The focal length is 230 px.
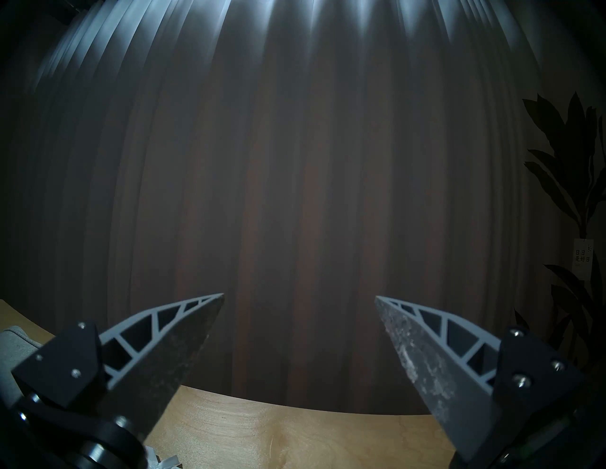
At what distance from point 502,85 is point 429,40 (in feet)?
1.207

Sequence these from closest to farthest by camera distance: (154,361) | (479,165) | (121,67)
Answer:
(154,361) < (479,165) < (121,67)

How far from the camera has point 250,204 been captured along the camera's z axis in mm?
856

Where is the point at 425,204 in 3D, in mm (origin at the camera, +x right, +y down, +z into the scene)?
(448, -106, 792)

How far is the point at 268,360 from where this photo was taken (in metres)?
0.838

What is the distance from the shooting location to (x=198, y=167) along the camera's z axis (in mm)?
884

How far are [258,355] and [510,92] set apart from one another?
4.924 feet

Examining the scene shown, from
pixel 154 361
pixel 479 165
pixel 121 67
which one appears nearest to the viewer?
pixel 154 361

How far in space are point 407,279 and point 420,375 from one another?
0.795 metres

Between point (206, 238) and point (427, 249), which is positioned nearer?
point (427, 249)

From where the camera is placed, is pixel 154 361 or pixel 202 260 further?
pixel 202 260

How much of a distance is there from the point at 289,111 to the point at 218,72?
386 millimetres

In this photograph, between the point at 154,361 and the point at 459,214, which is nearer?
the point at 154,361

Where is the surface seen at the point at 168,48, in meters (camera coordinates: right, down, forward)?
(-0.658, -0.935, 0.968)

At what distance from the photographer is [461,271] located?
0.766m

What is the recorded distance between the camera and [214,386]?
0.861 m

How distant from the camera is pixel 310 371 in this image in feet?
2.684

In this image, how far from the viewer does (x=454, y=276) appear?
0.769 meters

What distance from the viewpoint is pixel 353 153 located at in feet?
2.697

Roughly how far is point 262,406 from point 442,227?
77.8 centimetres

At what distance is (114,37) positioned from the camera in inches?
39.79

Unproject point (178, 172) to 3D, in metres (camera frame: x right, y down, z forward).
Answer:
(-0.503, -0.255, 0.917)

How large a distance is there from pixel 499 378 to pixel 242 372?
0.985m
